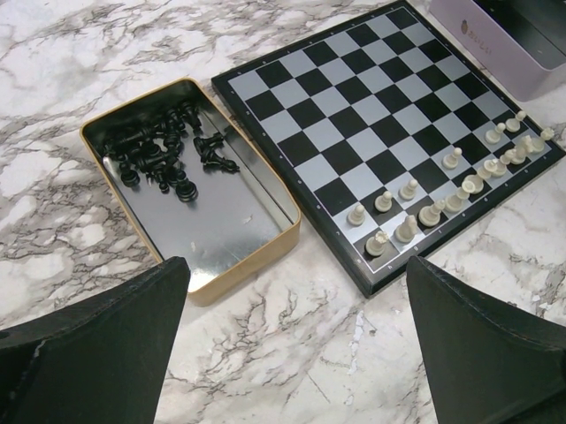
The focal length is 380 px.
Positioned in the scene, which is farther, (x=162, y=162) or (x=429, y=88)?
(x=429, y=88)

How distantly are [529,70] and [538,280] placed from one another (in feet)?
0.785

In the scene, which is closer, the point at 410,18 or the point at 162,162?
the point at 162,162

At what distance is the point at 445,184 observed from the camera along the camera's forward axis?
1.222ft

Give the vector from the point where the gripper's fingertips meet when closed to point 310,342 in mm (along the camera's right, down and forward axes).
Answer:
(19, 91, 175)

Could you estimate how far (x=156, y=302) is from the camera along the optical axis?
0.120 metres

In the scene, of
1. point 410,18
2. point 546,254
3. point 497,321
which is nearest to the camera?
point 497,321

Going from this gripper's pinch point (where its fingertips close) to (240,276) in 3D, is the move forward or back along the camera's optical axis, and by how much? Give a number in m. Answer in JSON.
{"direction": "forward", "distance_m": 0.181}

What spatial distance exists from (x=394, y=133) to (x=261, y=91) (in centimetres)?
15.0

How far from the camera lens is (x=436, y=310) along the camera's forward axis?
4.33 inches

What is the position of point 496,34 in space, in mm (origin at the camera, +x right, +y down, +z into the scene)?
(251, -210, 429)

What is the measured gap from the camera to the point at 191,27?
0.478 meters

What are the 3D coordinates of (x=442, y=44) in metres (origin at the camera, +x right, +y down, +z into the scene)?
(0.197, -0.206, 0.456)

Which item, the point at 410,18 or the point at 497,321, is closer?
the point at 497,321

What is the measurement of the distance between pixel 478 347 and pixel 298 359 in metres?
0.256

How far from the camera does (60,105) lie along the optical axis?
0.424 meters

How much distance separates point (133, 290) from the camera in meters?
0.108

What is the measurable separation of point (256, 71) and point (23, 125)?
24.5 cm

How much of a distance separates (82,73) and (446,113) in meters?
0.406

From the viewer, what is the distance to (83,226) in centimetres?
36.6

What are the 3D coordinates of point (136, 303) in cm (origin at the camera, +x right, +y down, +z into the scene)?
(-4.0, 2.5, 10.8)

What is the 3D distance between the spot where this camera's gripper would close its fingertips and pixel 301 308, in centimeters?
19.8

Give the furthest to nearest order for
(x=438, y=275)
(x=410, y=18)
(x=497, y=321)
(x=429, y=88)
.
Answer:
(x=410, y=18), (x=429, y=88), (x=438, y=275), (x=497, y=321)

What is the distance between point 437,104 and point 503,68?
0.111 m

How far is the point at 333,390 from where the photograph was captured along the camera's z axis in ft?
1.010

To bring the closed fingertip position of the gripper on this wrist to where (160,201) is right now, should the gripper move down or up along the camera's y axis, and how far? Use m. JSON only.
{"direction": "up", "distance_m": 0.030}

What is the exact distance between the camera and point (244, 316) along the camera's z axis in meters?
0.333
